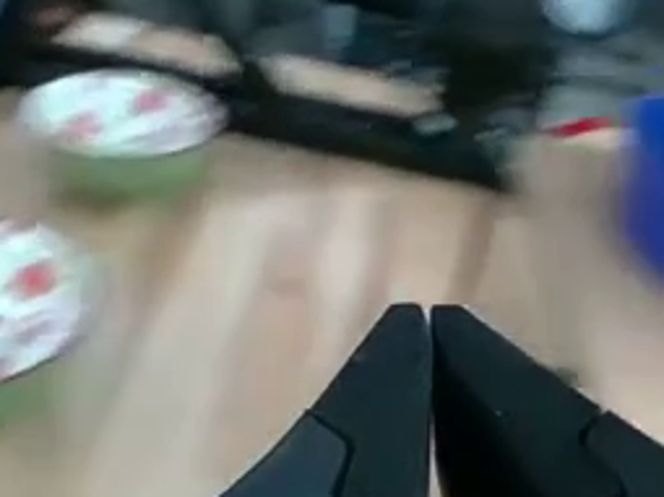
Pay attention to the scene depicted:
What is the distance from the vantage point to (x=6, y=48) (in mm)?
651

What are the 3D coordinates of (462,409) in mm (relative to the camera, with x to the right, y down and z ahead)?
(13, 16, 85)

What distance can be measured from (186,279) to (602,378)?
0.300m

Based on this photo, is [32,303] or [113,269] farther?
[113,269]

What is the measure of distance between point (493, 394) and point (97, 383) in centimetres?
37.5

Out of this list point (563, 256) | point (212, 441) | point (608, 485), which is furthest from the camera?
point (212, 441)

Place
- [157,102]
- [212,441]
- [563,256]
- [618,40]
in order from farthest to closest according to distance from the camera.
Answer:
[618,40] > [157,102] > [212,441] > [563,256]

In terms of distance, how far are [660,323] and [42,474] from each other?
0.264m

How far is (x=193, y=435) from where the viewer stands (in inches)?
16.19

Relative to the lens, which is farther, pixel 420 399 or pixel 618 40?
pixel 618 40

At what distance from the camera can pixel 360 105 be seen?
71.4 cm

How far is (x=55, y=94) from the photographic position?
1.865 feet

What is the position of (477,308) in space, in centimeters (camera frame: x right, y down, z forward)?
(9.3, 3.8, 53.7)

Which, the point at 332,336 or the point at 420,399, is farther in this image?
the point at 332,336

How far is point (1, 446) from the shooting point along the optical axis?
38.6 cm

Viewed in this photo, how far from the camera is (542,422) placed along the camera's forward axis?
0.239 feet

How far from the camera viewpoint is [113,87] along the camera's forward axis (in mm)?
597

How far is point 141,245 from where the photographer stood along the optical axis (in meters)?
0.530

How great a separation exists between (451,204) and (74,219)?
10.88 inches

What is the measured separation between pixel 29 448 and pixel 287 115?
361 mm

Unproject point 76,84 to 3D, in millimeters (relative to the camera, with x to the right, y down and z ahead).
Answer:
(-174, -113, 582)

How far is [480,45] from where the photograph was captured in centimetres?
59.9

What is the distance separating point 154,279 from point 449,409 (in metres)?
0.432
